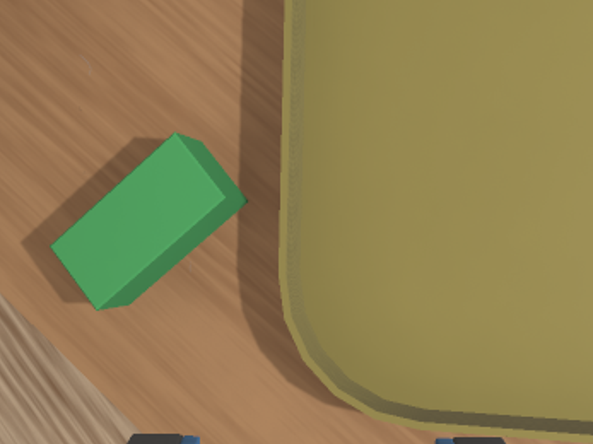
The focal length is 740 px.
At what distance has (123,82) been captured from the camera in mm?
348

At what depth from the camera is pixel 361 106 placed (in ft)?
1.04

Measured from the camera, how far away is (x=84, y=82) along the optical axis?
35.3cm

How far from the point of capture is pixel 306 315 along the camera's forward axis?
0.32 meters

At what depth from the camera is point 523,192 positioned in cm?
29.8

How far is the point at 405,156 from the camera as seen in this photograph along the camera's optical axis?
31.0 cm

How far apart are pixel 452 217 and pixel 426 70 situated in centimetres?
6.2

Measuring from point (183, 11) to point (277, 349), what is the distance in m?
0.16

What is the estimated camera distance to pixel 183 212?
0.30 m

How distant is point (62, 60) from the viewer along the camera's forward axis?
14.03 inches

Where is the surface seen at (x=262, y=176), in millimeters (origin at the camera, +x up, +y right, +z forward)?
(20, -15, 330)

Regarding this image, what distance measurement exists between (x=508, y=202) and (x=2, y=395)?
0.25m

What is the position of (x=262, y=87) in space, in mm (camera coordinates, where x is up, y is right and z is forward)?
(59, -15, 331)
